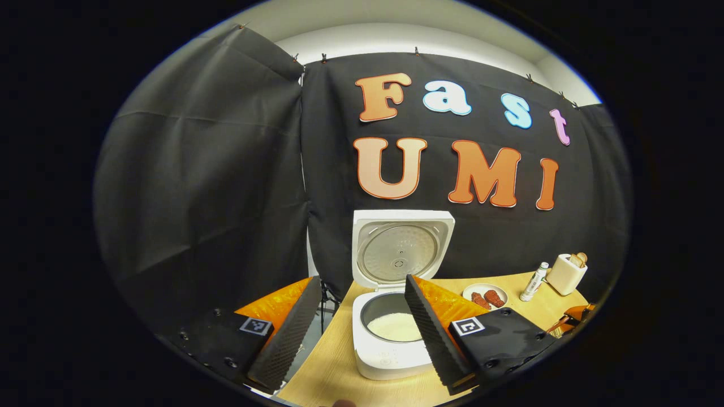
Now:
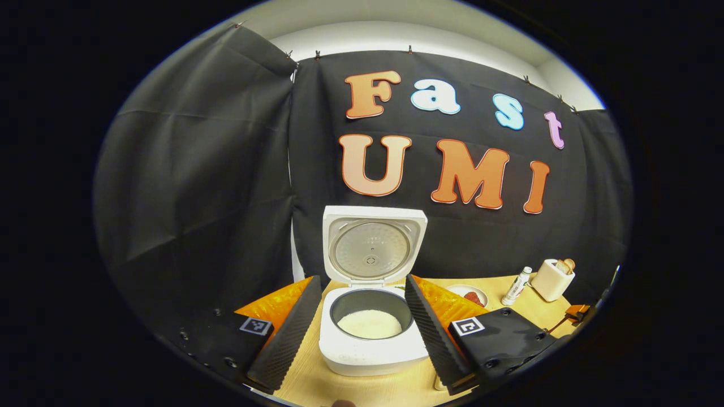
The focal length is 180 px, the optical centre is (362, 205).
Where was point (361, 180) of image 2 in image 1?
[377, 183]
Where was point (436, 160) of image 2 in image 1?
[452, 161]
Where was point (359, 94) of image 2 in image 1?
[371, 96]
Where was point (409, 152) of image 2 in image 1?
[425, 154]
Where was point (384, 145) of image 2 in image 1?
[400, 148]
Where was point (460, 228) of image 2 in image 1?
[478, 228]
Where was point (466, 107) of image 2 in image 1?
[477, 107]
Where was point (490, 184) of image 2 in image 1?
[504, 183]
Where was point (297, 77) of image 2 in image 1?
[305, 81]
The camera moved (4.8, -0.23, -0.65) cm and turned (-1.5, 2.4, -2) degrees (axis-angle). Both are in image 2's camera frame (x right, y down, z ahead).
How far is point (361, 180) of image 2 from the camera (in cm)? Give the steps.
Same point in image 1: (377, 183)
Lens distortion: small
With the camera's turn undone = (377, 183) rotated by (1.5, -2.4, 2) degrees = (370, 179)
Parallax in x = 370 - 361 = 9 px, too small to triangulate
Depth by eye: about 83.2 cm
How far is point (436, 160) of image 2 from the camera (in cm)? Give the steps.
Same point in image 1: (452, 161)
Lens distortion: too large to triangulate
Depth by eye: about 70.9 cm
